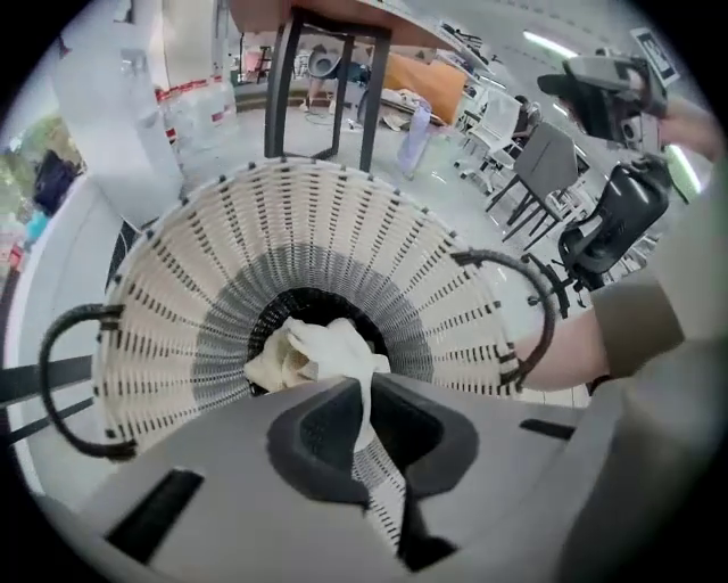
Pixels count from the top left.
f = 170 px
Q: From where this photo was taken, how far away is the spot at (482, 347)?
A: About 16.9 cm
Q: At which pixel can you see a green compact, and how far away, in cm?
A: Not visible
Q: How much distance separates the camera from the spot at (453, 189)?
A: About 121.2 cm
Q: Where in the image can you see the basket?
A: (432, 285)
